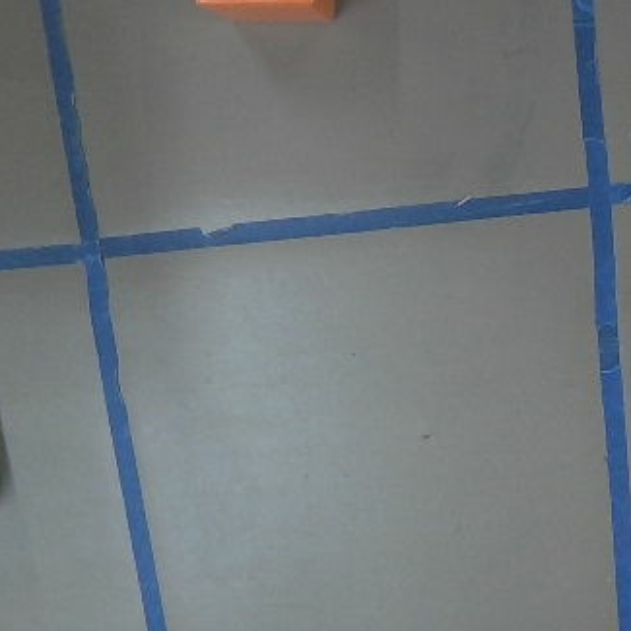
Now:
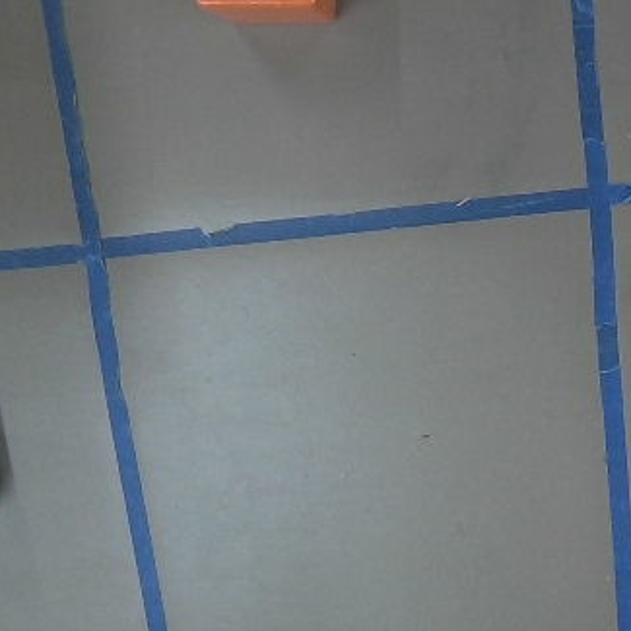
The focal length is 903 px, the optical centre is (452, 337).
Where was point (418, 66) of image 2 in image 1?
[418, 66]
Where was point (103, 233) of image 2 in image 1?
[102, 233]
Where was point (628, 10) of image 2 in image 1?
[628, 9]
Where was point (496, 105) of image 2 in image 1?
[496, 105]
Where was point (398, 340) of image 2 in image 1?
[398, 340]
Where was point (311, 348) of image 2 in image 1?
[311, 348]
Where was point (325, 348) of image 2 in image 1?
[324, 348]
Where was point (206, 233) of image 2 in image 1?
[205, 233]
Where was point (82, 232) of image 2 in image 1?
[81, 231]
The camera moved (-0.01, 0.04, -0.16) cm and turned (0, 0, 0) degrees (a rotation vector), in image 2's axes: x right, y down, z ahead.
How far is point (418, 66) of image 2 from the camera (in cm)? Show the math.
Same point in image 1: (418, 66)
Lens distortion: small
Without the rotation = (418, 66) rotated by (0, 0, 0) degrees = (418, 66)
Shift in x = 418 - 418 = 0 px, too small to triangulate
Depth ~ 41.5 cm
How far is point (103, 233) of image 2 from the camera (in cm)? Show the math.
Same point in image 1: (102, 233)
Lens distortion: small
Without the rotation = (102, 233) rotated by (0, 0, 0) degrees = (102, 233)
Shift in x = 102 - 103 = -1 px, too small to triangulate
Depth ~ 43.7 cm
